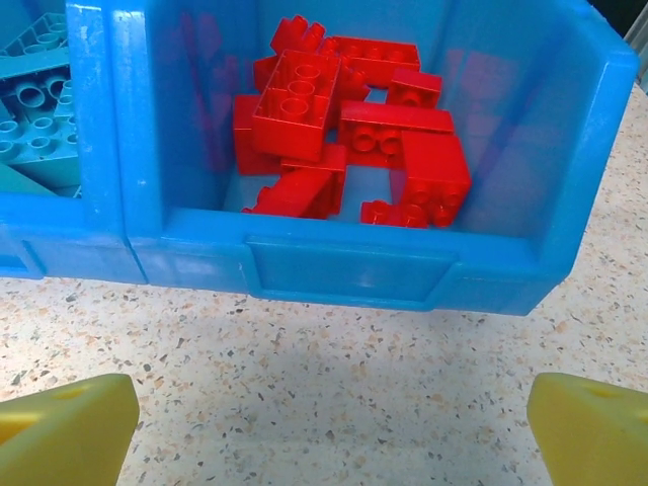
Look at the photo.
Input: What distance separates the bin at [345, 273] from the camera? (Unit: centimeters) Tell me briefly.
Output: In camera coordinates, the bin at [345, 273] has a depth of 14.8 cm.
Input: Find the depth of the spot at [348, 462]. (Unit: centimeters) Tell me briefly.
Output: The spot at [348, 462] is at a depth of 14.4 cm.
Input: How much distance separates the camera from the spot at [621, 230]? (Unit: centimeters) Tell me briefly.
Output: Along the camera's viewing axis, the spot at [621, 230] is 23.2 cm out.
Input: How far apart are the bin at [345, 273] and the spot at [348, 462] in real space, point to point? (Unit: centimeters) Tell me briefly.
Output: The distance from the bin at [345, 273] to the spot at [348, 462] is 6.9 cm.
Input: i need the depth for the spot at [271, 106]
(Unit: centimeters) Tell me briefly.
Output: The distance between the lens and the spot at [271, 106] is 18.7 cm.
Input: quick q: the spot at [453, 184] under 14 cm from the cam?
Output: no
